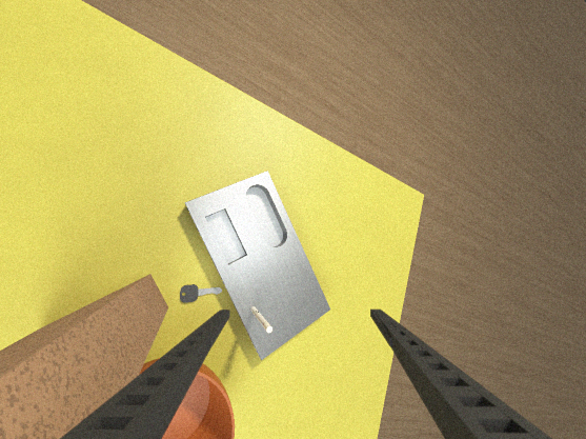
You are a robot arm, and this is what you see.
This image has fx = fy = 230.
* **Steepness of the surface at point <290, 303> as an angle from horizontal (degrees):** 0 deg
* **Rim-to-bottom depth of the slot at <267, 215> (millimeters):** 16 mm
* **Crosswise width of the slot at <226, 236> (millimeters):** 25 mm
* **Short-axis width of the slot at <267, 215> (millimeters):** 31 mm
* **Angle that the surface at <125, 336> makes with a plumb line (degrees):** 0 deg
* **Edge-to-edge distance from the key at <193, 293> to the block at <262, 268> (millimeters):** 5 mm
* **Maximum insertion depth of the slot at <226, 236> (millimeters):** 13 mm
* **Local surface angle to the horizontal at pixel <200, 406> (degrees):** 1 deg
